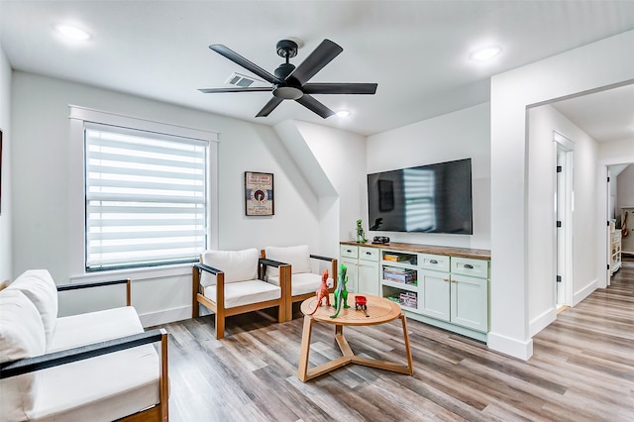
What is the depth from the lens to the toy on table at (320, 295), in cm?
259.0
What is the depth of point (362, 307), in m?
2.53
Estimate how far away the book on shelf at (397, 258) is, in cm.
389.6
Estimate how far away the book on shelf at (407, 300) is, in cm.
373.2
